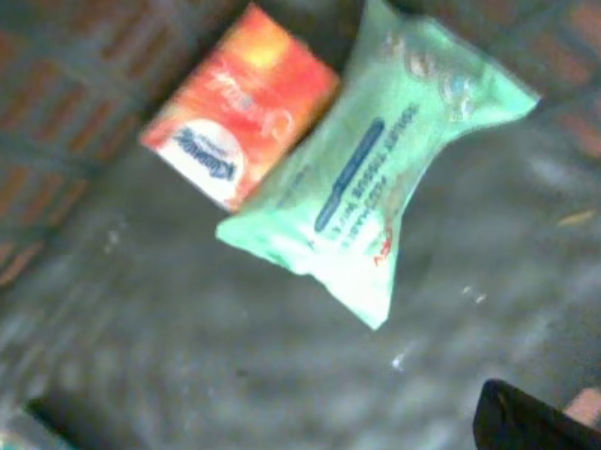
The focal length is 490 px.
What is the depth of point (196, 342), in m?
0.250
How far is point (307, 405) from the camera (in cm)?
24.8
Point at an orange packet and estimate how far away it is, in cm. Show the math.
Pixel: (230, 123)
Opposite edges: (186, 175), (298, 43)
Apparent span = √((298 - 186)² + (175 - 43)²) = 173 px
True span ≈ 7.6 cm
Depth = focal length · true span / apparent span = 490 · 7.6 / 173 = 21.5 cm
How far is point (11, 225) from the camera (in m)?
0.213
